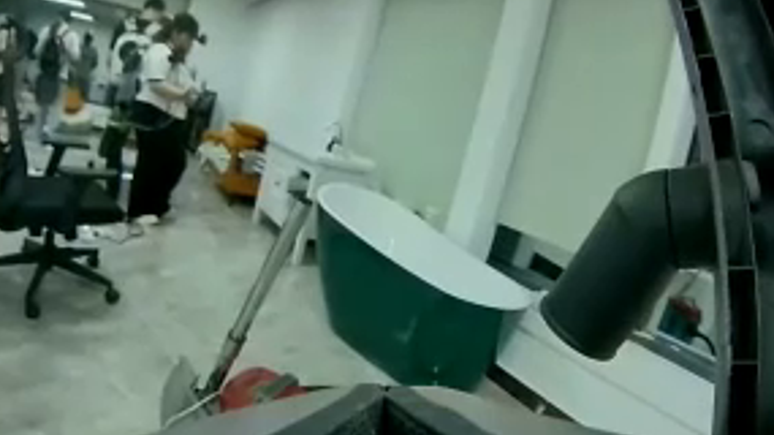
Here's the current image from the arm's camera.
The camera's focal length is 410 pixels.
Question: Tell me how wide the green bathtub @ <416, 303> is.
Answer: 0.96 m

